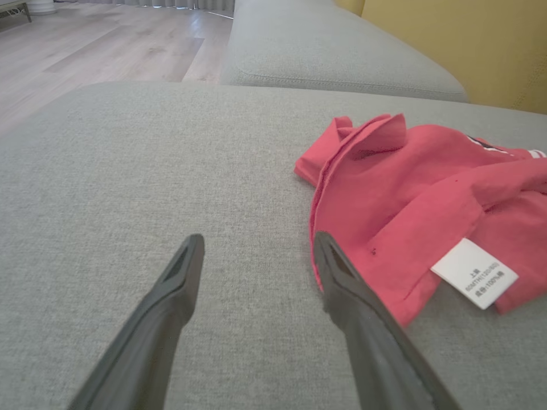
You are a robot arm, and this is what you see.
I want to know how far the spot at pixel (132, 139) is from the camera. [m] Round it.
About 0.26 m.
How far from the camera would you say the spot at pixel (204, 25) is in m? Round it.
About 2.49 m.
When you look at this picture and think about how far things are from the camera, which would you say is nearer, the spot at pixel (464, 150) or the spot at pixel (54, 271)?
The spot at pixel (54, 271).
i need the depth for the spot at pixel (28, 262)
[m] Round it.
About 0.16 m.
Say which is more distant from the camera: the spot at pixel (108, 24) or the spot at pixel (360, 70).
The spot at pixel (108, 24).
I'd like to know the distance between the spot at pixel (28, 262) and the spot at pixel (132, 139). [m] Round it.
About 0.14 m.
